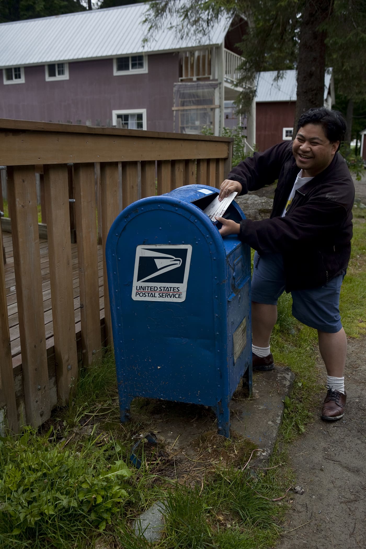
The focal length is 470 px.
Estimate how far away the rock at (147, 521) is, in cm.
190.2
